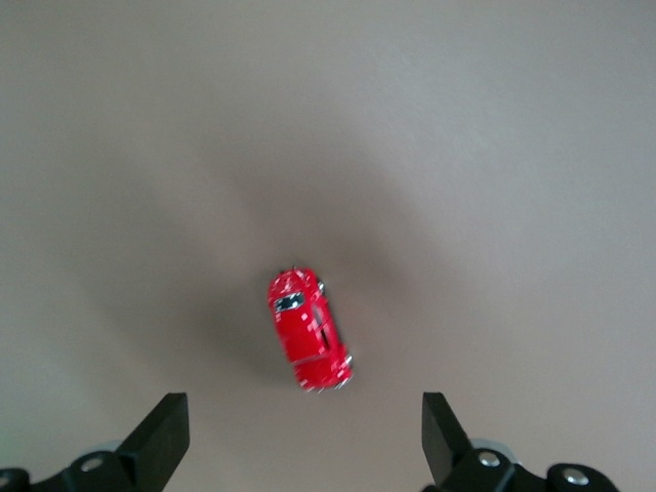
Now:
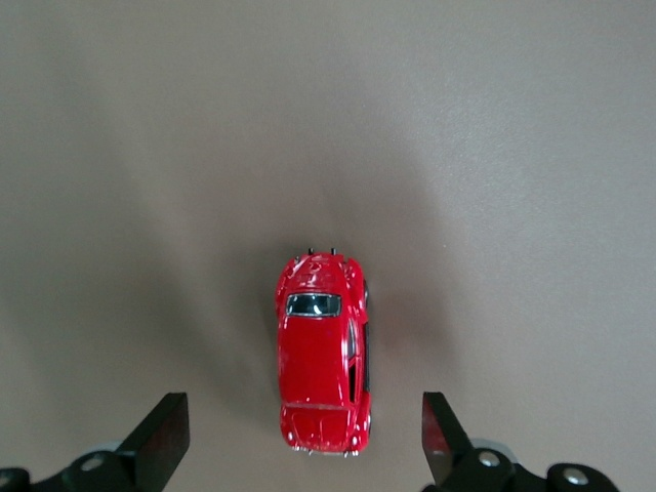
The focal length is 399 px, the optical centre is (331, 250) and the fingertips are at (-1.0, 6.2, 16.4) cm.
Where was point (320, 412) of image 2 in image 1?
[312, 363]
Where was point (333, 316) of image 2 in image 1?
[302, 305]
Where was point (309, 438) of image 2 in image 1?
[311, 381]
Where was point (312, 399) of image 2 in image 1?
[304, 357]
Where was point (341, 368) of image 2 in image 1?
[314, 334]
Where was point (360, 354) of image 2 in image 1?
[326, 322]
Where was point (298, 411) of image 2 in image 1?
[300, 366]
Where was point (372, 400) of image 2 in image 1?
[347, 346]
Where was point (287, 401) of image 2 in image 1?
[292, 361]
